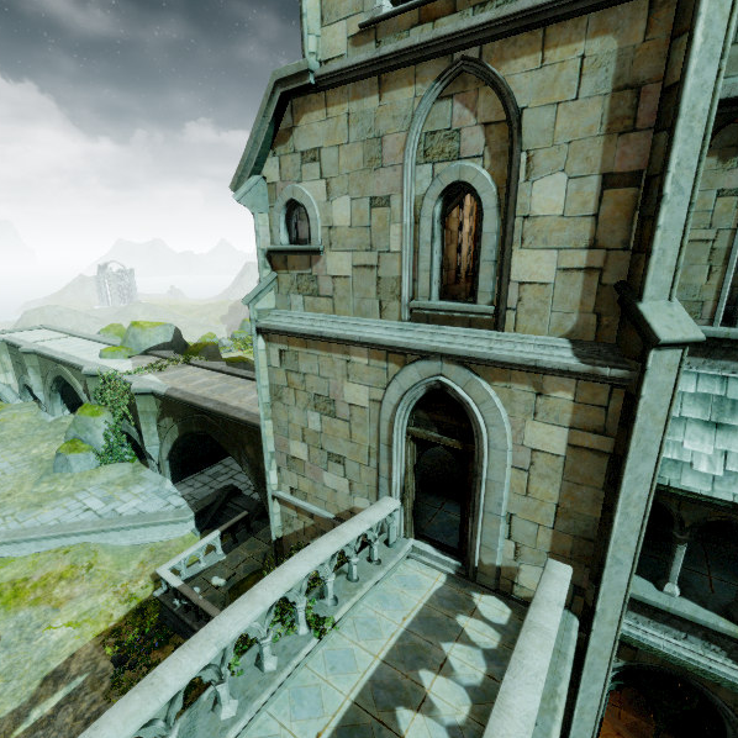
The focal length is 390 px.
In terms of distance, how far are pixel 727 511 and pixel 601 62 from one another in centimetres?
685

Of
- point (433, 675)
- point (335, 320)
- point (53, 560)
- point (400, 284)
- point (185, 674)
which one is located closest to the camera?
point (185, 674)

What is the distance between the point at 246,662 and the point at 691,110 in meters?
8.83

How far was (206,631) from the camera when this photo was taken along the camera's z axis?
454 centimetres

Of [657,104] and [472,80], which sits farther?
[472,80]

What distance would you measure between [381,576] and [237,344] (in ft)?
142

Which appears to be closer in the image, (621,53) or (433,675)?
(621,53)

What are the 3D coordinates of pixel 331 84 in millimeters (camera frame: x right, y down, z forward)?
(-660, -4972, 6966)

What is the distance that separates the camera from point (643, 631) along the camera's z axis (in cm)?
735

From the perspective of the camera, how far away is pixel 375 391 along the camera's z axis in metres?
7.84

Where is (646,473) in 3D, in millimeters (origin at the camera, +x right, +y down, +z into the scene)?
(3915, 1476, 5589)

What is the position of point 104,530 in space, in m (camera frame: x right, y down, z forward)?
(-11.01, 6.70, 16.27)

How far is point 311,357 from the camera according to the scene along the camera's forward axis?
8.59 metres

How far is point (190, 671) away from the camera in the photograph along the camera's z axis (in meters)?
4.10

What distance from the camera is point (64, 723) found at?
34.6 ft

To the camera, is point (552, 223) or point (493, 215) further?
point (493, 215)

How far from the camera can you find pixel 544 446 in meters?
6.23

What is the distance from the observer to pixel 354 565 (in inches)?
273

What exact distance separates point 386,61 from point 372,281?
3.44m

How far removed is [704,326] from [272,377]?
8575 millimetres

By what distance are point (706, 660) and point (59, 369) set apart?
30.3 m

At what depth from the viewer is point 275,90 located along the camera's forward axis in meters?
7.36

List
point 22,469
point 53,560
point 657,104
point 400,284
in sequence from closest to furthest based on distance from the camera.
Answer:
point 657,104 → point 400,284 → point 53,560 → point 22,469
